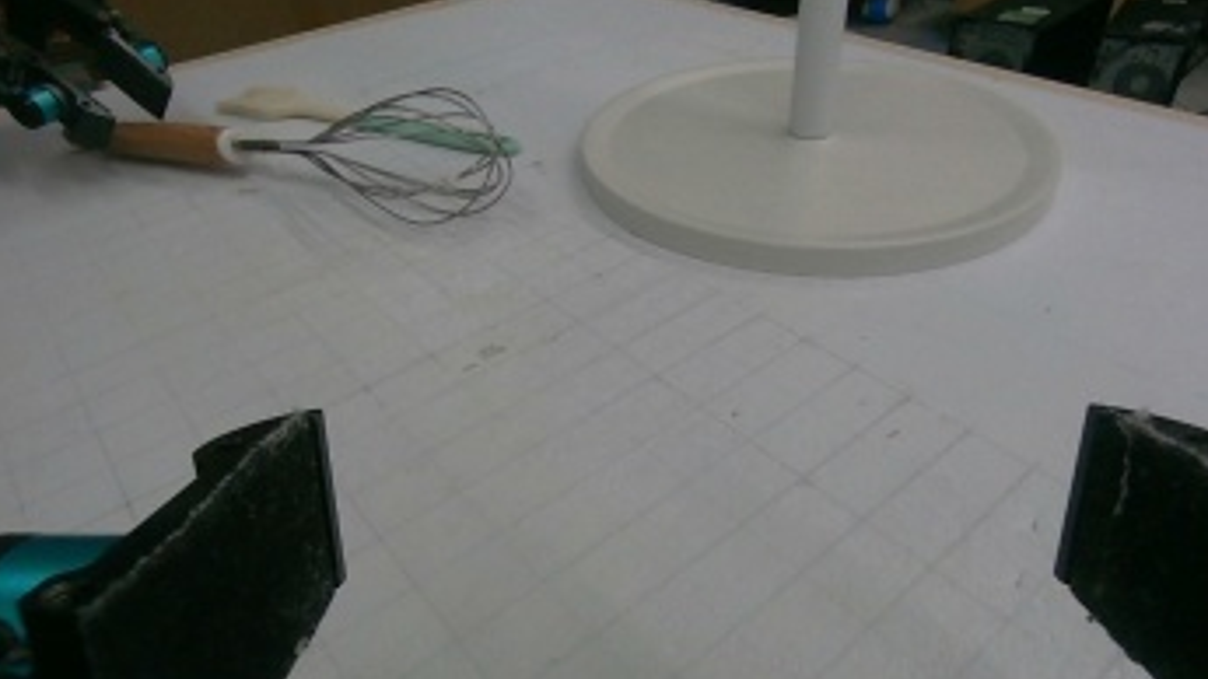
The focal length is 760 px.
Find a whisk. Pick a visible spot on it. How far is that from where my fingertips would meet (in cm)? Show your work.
Where the fingertips would meet: at (677, 448), depth ≈ 11.2 cm
Whisk: at (449, 183), depth ≈ 35.0 cm
Ahead = object depth − fingertip depth = 35.0 − 11.2 = 23.8 cm
Right of the fingertips ≈ -8.6 cm
Down from the fingertips ≈ -10.8 cm
Total distance = √(ahead² + right² + down²) = √(23.8² + (-8.6)² + (-10.8)²) = 27.5 cm
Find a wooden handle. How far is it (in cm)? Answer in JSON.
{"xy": [190, 145], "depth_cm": 36.7}
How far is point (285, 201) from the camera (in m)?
0.347
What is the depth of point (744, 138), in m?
0.346
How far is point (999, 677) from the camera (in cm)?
15.8
